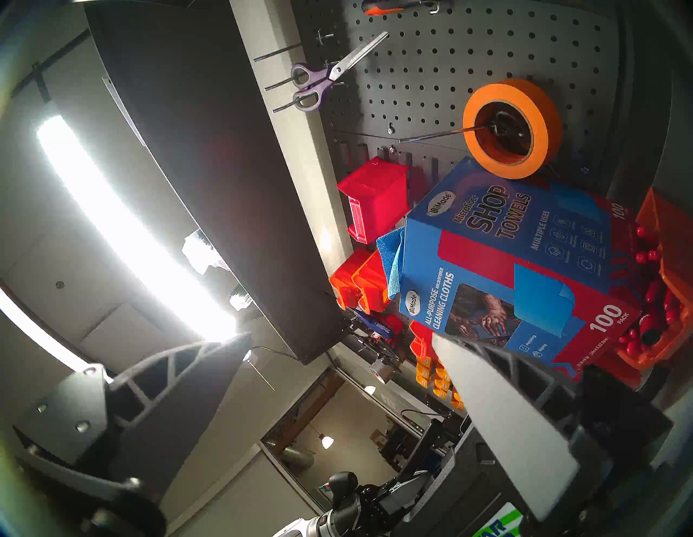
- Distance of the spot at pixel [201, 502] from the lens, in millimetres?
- 2027 millimetres
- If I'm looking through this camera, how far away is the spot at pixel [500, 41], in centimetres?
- 24.8 centimetres
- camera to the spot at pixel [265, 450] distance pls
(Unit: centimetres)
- 229.8 centimetres
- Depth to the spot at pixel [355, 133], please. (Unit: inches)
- 20.1 inches
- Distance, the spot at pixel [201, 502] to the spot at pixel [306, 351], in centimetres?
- 238.7 centimetres
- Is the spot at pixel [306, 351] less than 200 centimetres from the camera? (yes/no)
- Yes
